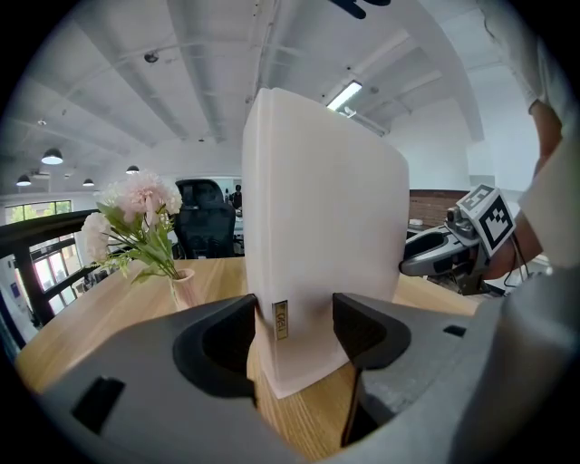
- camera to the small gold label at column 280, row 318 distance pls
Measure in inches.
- 3.3 in
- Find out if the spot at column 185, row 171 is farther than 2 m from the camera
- Yes
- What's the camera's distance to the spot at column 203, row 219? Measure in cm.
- 79.2 cm
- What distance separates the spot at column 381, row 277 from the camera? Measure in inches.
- 5.1 in
